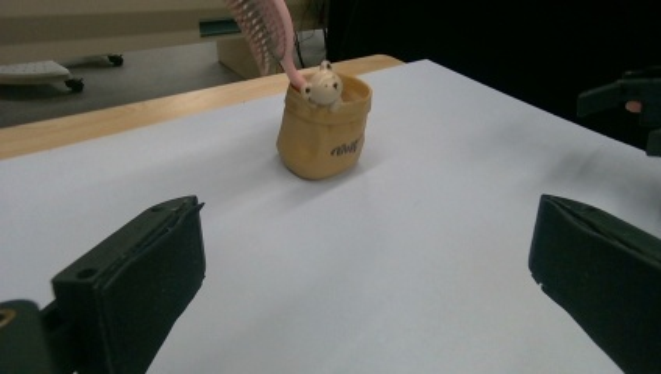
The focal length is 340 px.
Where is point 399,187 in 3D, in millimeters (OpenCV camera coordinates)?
(67, 0, 331)

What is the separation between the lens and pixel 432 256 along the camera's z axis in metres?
0.268

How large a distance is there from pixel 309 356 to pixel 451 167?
10.12 inches

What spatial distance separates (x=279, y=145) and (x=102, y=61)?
2.065 m

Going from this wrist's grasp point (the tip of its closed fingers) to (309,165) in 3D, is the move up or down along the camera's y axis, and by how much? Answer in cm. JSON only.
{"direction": "up", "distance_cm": 2.7}

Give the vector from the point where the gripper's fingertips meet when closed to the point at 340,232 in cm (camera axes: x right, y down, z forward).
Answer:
(-0.2, 3.0, 16.1)

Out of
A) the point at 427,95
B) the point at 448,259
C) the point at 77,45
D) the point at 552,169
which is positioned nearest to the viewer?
the point at 448,259

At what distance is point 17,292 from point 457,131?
1.466 feet

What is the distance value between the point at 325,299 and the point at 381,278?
0.151 feet

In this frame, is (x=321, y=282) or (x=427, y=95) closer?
(x=321, y=282)

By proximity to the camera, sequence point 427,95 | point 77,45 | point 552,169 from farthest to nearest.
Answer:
point 77,45, point 427,95, point 552,169

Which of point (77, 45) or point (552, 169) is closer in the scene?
point (552, 169)

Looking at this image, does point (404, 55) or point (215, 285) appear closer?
point (215, 285)

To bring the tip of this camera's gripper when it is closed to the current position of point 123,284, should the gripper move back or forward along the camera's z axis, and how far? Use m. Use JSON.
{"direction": "back", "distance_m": 0.054}

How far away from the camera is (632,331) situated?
0.209ft

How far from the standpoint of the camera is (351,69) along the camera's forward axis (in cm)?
61.3

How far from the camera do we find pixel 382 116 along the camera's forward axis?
44.8cm

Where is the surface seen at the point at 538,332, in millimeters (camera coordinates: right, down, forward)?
(140, 98, 227)

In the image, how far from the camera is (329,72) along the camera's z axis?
0.862ft

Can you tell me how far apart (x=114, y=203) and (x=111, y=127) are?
0.158 meters

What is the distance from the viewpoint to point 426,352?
0.206 meters

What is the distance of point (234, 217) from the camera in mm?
272

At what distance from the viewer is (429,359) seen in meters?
0.204

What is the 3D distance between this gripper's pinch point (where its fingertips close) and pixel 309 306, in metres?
0.130

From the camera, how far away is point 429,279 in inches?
9.82

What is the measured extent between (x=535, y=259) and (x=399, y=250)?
18.4cm

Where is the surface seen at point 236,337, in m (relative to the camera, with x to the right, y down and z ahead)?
(-0.056, 0.088, 0.198)
